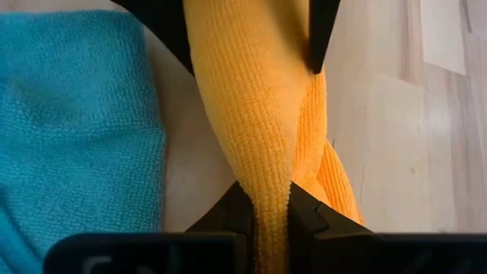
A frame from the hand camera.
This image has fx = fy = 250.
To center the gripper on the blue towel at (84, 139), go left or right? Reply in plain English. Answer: It's left for the blue towel at (84, 139).
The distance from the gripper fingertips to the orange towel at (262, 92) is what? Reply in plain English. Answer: I estimate 1.6 inches.
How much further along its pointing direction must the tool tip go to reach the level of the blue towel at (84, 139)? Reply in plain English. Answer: It's 0.5 inches.
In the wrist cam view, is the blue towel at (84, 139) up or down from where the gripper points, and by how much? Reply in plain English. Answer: Nudge it 0.6 inches up.
